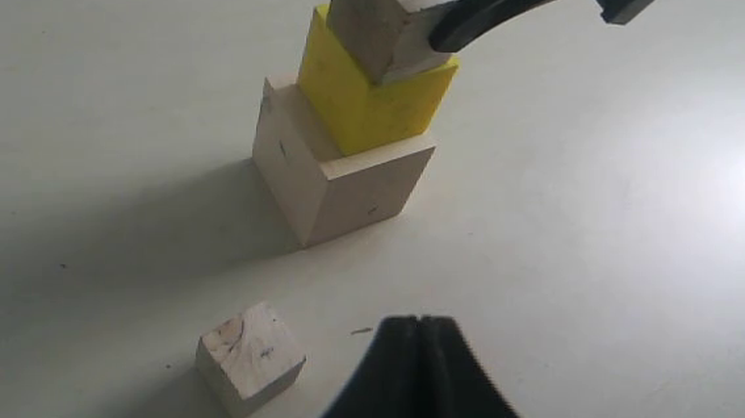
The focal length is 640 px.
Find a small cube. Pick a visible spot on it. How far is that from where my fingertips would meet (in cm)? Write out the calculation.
Where the fingertips would meet: at (426, 365), depth: about 12.0 cm
Small cube: at (248, 356), depth: about 32.8 cm
Forward = object depth - fingertip depth = 32.8 - 12.0 = 20.8 cm
Right of the fingertips: about -8.7 cm
Down from the fingertips: about 5.1 cm
Total distance = sqrt(forward^2 + right^2 + down^2) = sqrt(20.8^2 + (-8.7)^2 + 5.1^2) = 23.1 cm
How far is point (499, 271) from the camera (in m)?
0.458
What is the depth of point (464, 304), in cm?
43.3
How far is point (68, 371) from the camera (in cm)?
33.5
